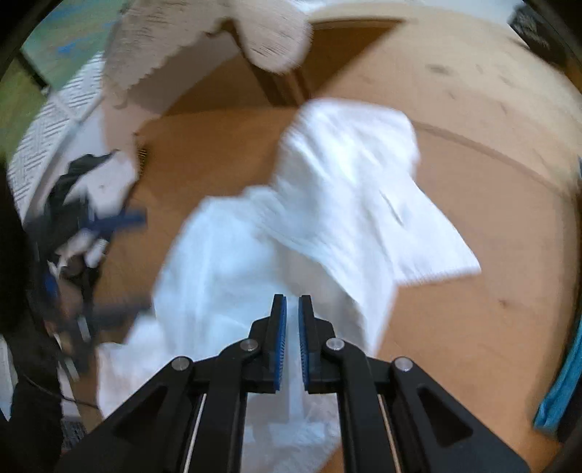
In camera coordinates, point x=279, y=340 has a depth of 0.083 metres.
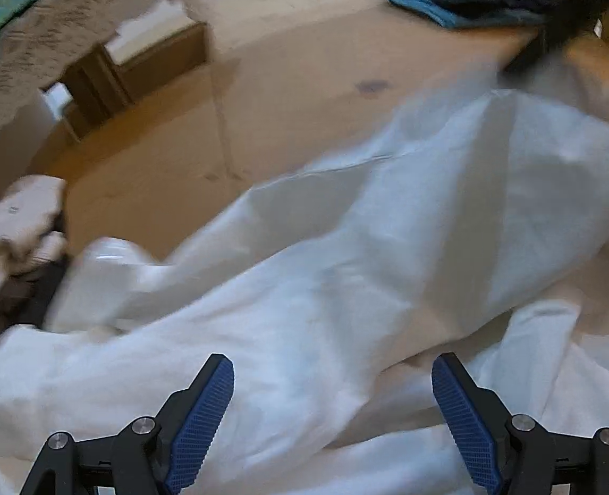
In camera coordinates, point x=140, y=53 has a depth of 0.972 metres.
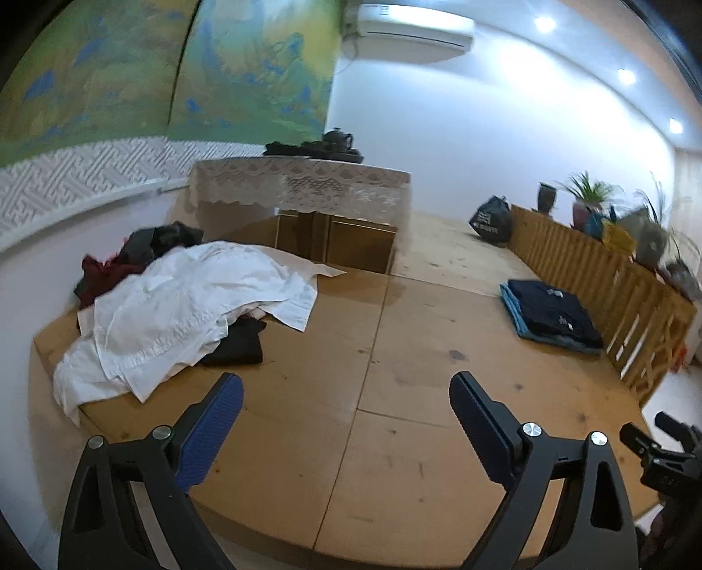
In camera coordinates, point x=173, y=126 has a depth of 0.583 metres.
